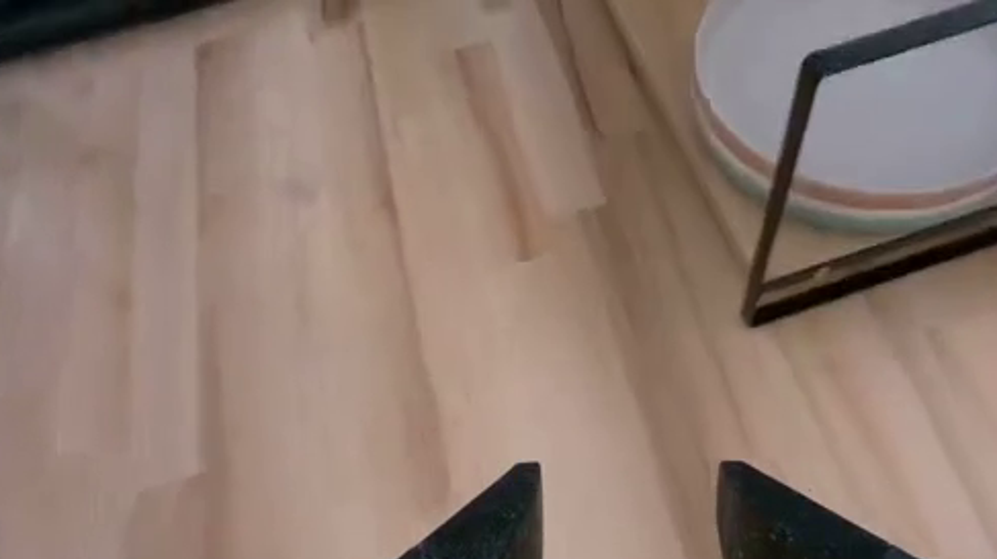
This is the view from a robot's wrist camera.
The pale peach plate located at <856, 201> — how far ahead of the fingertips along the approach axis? 22.6 centimetres more.
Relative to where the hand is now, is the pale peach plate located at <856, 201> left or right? Going by the photo, right.
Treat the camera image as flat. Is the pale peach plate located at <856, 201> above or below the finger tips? The pale peach plate located at <856, 201> appears above the finger tips in the camera image.
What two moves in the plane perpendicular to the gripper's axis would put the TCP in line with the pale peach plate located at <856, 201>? It's 12.3 centimetres to the right and 2.2 centimetres up.
